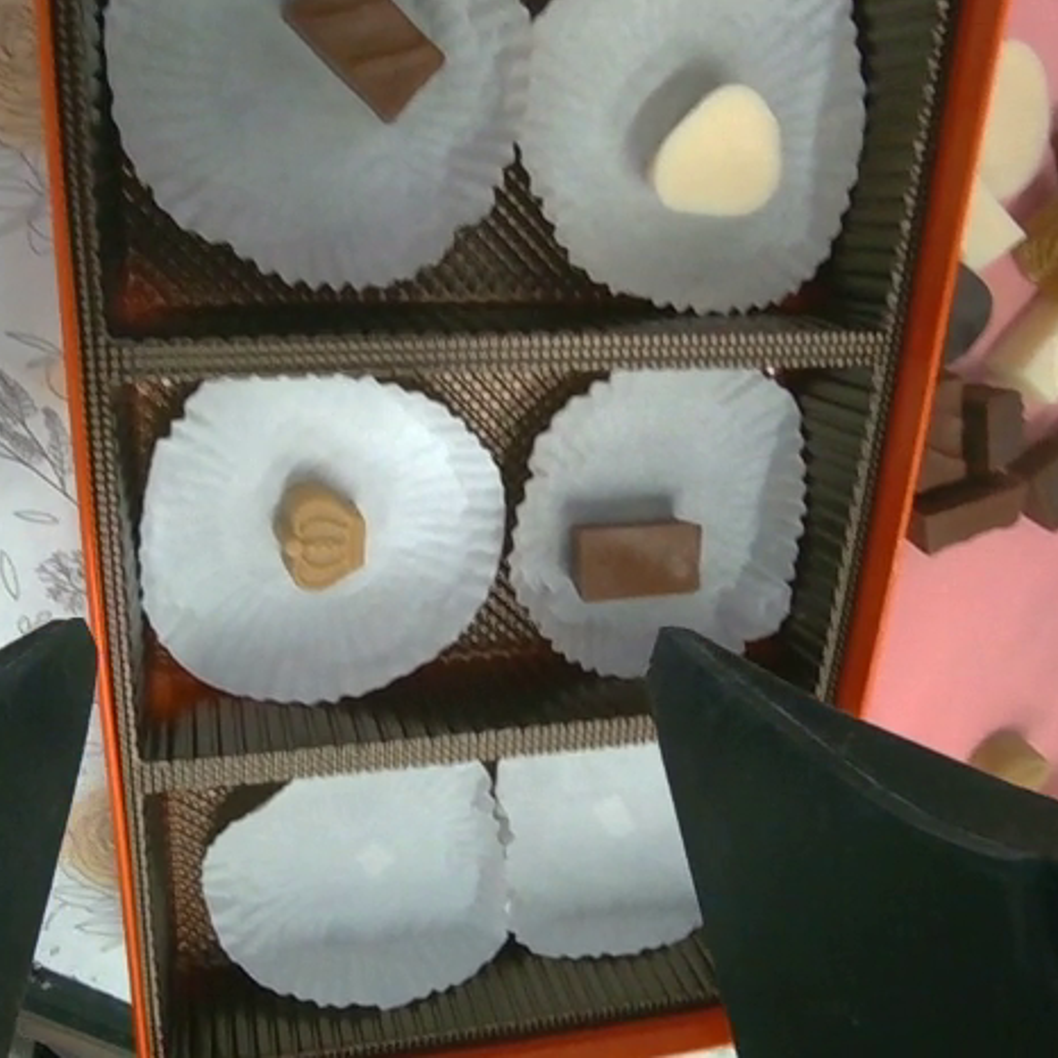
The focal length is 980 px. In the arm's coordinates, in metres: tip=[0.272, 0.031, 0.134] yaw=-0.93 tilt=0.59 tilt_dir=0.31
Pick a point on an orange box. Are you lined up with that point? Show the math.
Orange box: pixel (80, 309)
Spot straight below the gripper: (287, 460)
Error right in the picture ~ -0.046 m
Error up in the picture ~ 0.043 m
Picture right, in the arm's axes = (cos(yaw), sin(yaw)) = (cos(-0.93), sin(-0.93)) = (0.598, -0.802)
Picture up, in the arm's axes = (-sin(yaw), cos(yaw)) = (0.802, 0.598)
Move = error right * picture right + error up * picture up = -0.046 * (0.598, -0.802) + 0.043 * (0.802, 0.598) = (0.007, 0.063) m
Target = tip + move = (0.272, 0.031) + (0.007, 0.063) = (0.279, 0.094) m
Length of the move = sqrt(0.007**2 + 0.063**2) = 0.063 m
Lined up (within 0.02 m)? 0.063 >= 0.02, so no
